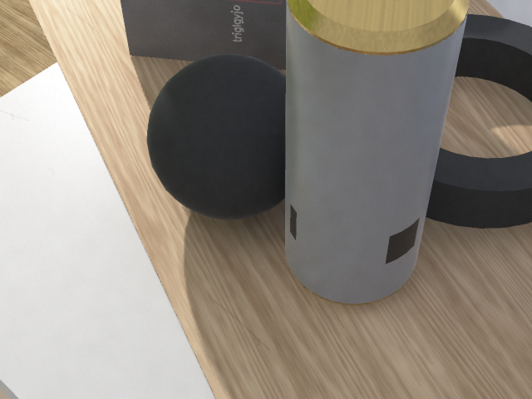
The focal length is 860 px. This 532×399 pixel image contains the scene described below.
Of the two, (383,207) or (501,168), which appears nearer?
(383,207)

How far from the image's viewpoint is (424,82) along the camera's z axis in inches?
9.71

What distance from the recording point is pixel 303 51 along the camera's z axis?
248mm

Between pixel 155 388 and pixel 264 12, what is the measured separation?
181 millimetres

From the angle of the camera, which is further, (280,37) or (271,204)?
(280,37)

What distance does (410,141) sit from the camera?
0.264 m

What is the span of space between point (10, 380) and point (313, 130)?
0.490ft

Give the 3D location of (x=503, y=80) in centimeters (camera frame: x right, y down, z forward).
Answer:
(11.4, -5.7, 41.2)

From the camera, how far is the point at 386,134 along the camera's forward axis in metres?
0.258

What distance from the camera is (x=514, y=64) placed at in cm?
40.2

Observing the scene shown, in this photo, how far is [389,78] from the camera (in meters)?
0.241

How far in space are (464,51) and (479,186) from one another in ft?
0.301

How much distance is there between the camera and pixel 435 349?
322 millimetres

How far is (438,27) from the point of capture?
0.237 m

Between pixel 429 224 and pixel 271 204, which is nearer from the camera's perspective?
pixel 271 204

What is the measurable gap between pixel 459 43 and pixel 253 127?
0.302ft

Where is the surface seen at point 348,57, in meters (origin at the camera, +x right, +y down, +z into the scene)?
(0.023, -0.039, 0.237)

